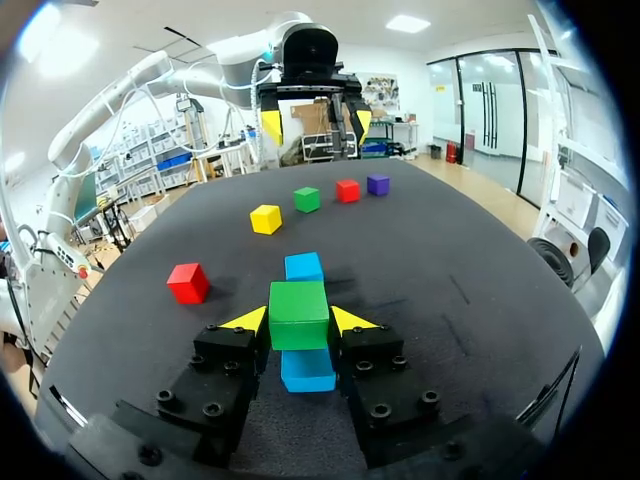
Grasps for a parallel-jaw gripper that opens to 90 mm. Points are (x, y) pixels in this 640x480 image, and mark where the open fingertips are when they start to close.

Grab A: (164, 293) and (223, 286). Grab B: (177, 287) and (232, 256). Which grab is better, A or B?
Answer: A

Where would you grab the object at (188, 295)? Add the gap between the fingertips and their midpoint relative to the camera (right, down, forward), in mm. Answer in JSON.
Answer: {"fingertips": [[163, 304], [221, 273]], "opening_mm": 76, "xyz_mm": [-119, 60, 193]}

